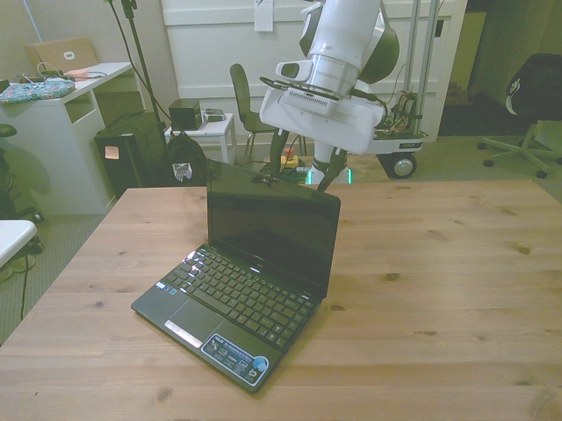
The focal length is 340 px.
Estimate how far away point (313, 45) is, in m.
0.57
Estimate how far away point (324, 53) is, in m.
0.52
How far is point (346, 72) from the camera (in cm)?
52.3
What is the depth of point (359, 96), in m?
0.54
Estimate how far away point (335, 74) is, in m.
0.52
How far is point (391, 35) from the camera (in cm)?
60.3
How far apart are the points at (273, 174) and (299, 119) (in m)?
0.11
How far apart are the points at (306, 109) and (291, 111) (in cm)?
2.6
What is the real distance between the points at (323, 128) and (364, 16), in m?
0.17
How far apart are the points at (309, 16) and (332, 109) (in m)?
0.17
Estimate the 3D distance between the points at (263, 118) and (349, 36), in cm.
18.7
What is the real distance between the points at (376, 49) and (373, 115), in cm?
15.0
